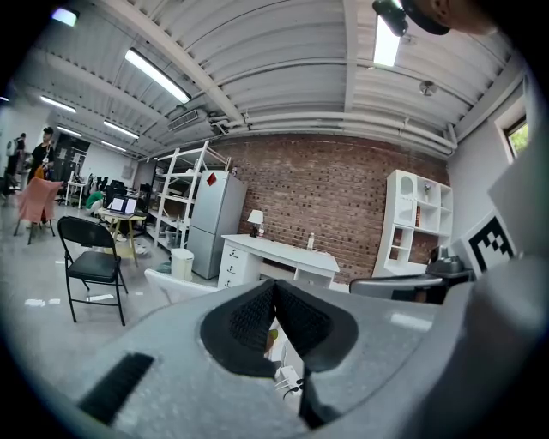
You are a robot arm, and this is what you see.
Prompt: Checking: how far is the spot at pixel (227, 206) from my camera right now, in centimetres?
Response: about 171.8 centimetres

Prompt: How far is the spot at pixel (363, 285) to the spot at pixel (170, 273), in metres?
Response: about 2.069 metres

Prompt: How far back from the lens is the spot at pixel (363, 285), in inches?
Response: about 4.4 inches

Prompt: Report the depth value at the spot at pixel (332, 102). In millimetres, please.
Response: about 1481 millimetres

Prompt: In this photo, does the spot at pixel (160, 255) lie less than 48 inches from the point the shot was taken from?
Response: nope

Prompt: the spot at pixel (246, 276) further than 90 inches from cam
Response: nope

